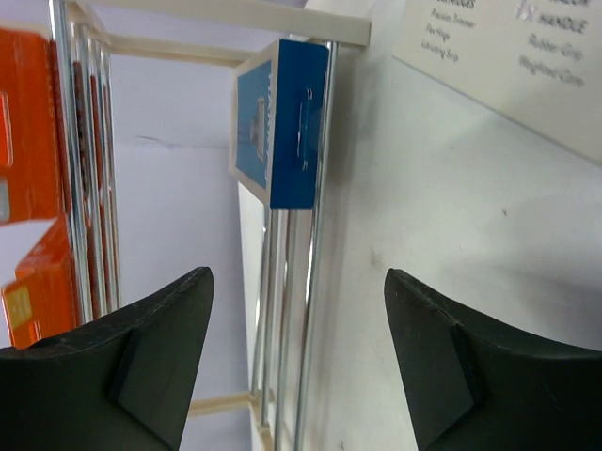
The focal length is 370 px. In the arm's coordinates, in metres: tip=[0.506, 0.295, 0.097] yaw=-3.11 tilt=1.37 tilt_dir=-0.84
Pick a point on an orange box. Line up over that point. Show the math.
Orange box: at (30, 159)
Going straight down, the gripper lands at: (463, 263)
Error right in the image ≈ -0.090 m
Error up in the image ≈ 0.052 m
Image right, in the arm's axes = (cos(yaw), sin(yaw)) = (cos(-3.11), sin(-3.11)) = (-1.000, -0.032)
Image up, in the arm's axes = (-sin(yaw), cos(yaw)) = (0.032, -1.000)
Move = error right · image right + error up · image up = -0.090 · (-1.000, -0.032) + 0.052 · (0.032, -1.000) = (0.092, -0.049) m
New position = tip + move = (0.506, 0.295) + (0.092, -0.049) = (0.598, 0.246) m
Distance to move = √(0.092² + (-0.049)²) = 0.104 m
Lined up before the move (within 0.02 m)? 0.104 ≥ 0.02, so no
